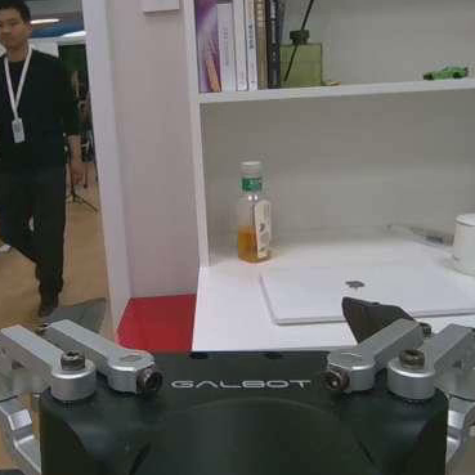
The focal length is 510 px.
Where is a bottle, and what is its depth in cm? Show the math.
Pixel: (252, 206)
Edge pixels: (254, 161), (254, 261)
Apparent size = 261 − 161 = 100 px
True size ≈ 20.3 cm
Depth = focal length × true size / apparent size = 510 × 20.3 / 100 = 103.5 cm
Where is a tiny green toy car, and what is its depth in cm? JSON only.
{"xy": [452, 71], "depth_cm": 98.7}
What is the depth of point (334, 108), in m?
1.190
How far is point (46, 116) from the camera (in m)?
2.333
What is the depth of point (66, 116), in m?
2.407
